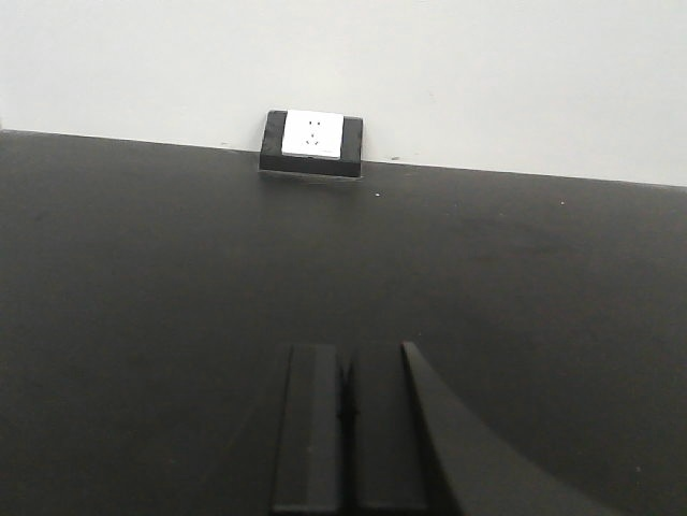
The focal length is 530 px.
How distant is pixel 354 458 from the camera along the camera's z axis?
82 mm

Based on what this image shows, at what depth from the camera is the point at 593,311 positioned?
0.485 metres

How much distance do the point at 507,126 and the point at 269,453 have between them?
0.814 meters

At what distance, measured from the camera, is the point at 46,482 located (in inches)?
11.17

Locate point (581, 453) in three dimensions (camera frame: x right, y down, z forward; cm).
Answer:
(14.7, 13.3, 33.3)

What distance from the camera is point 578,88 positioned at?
0.795 metres

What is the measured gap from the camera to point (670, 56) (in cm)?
77.0

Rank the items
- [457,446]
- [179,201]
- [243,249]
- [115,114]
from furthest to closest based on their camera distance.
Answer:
[115,114]
[179,201]
[243,249]
[457,446]

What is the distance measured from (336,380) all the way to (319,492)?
0.092ft

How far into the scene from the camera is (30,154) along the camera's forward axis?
745 millimetres

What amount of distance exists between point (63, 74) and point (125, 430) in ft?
2.198

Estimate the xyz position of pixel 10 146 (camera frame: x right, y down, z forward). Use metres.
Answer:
(-0.478, -0.132, 0.765)

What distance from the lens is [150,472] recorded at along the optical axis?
0.295 m

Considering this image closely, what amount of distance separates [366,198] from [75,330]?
39.6 cm

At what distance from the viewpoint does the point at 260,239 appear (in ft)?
1.860

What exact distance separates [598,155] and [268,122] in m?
0.514

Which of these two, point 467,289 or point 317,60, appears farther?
point 317,60

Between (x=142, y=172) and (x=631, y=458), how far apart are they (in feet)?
2.078

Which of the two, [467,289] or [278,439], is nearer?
[278,439]

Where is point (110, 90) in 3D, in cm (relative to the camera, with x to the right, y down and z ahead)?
(-35.6, -22.6, 81.3)

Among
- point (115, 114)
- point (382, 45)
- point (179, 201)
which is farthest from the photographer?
point (115, 114)

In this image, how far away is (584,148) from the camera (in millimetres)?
834
